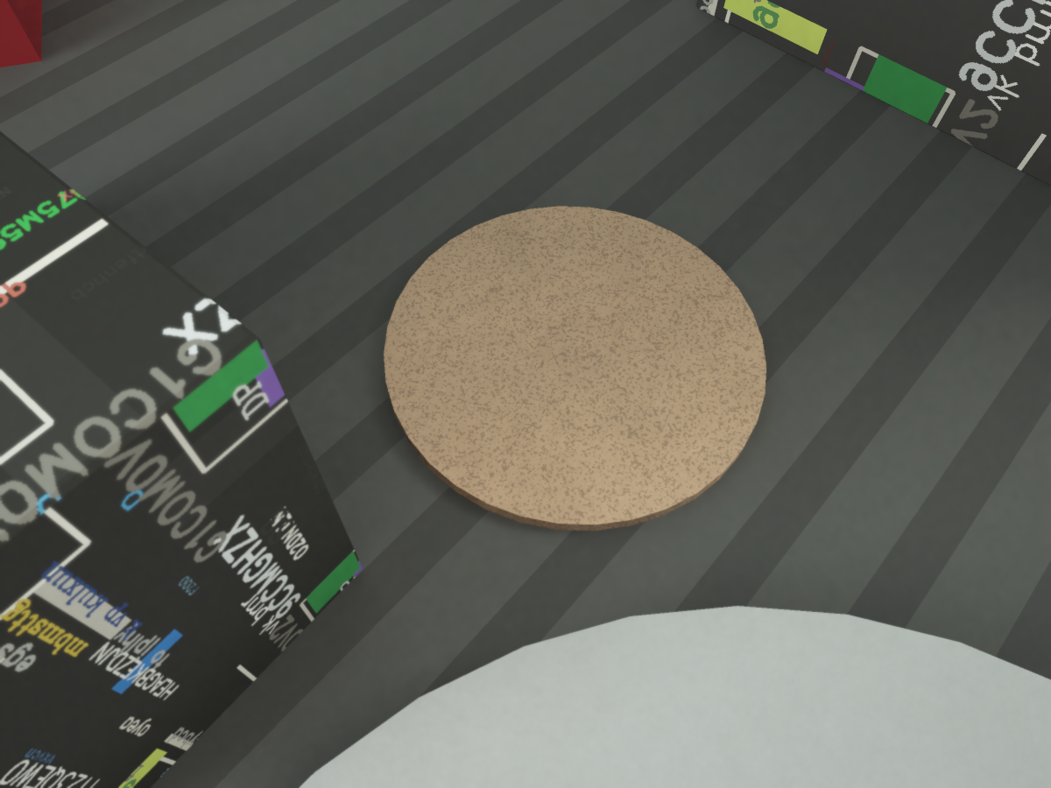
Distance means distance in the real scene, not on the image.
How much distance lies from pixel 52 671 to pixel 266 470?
4.1 cm

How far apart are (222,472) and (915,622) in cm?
15.7

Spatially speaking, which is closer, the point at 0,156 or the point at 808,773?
the point at 0,156

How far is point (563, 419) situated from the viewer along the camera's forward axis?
210 mm

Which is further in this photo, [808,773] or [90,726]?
[808,773]

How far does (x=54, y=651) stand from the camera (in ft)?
0.376

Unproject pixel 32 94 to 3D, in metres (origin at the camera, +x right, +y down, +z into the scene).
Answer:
(-0.167, -0.101, 0.275)

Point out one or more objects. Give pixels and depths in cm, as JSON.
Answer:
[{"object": "coaster", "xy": [574, 368], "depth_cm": 21.8}]

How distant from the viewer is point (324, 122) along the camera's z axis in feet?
0.890

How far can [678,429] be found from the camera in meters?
0.209

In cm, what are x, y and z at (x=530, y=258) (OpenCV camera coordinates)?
(0.1, -3.9, 23.7)

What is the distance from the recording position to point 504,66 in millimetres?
288

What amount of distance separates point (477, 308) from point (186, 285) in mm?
119

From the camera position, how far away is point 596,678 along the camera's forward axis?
0.163 metres

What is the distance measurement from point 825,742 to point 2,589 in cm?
14.6

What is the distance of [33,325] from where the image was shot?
11.0 centimetres

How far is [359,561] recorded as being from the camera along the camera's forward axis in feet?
0.614
